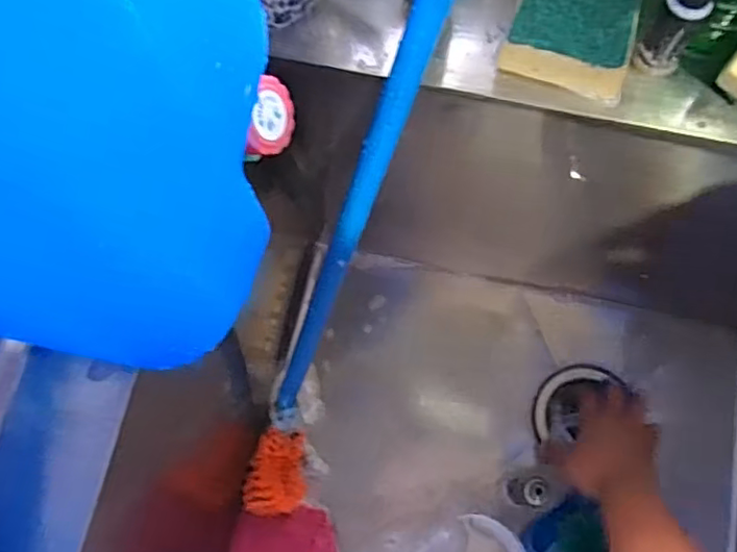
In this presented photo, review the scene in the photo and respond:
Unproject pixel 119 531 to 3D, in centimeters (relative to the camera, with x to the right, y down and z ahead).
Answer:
(-22.1, 23.0, 57.1)

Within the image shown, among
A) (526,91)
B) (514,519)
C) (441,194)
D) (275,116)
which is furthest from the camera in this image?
(441,194)

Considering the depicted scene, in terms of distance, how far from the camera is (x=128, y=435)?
586 mm

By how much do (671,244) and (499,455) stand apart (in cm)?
33.7

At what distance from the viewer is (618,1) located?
15.06 inches

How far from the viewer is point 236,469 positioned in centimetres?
64.4

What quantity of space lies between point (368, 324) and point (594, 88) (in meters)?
0.40

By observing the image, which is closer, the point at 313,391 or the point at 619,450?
the point at 619,450

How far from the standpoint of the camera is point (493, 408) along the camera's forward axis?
2.231ft

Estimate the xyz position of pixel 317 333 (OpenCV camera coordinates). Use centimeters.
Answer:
(-4.6, 5.4, 58.2)

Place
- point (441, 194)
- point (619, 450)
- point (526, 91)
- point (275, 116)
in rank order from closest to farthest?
point (275, 116), point (526, 91), point (619, 450), point (441, 194)

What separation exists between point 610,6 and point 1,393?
16.55 inches

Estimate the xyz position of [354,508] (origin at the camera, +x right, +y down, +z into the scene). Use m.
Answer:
(-0.013, 0.250, 0.664)

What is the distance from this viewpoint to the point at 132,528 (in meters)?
0.58

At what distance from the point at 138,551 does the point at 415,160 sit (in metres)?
0.56

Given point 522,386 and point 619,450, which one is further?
point 522,386

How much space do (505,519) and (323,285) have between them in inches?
12.97

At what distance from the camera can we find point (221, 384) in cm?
64.2

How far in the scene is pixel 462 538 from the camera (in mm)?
652

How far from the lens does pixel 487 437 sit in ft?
2.21

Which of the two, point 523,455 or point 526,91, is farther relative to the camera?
point 523,455

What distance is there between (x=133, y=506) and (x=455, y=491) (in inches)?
12.49

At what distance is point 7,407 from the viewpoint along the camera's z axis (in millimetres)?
361
